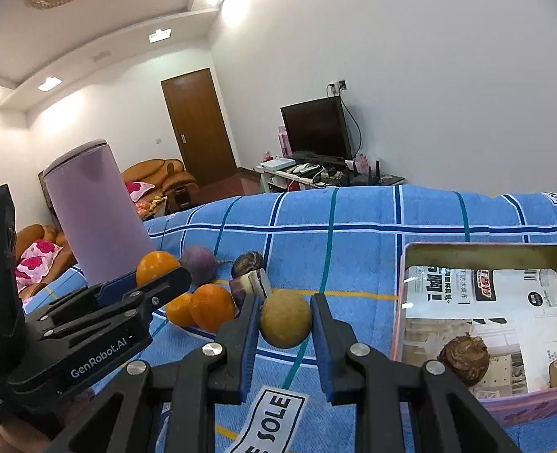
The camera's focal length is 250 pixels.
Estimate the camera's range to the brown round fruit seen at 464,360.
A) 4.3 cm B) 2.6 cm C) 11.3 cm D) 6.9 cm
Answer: C
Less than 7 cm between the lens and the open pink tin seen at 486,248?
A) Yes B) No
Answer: B
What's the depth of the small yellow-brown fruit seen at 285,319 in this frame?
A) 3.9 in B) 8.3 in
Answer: A
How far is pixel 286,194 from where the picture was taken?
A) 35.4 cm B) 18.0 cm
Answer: A
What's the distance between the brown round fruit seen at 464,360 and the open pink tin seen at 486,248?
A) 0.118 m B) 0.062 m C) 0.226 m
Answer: A
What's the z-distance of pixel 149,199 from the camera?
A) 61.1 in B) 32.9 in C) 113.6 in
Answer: C
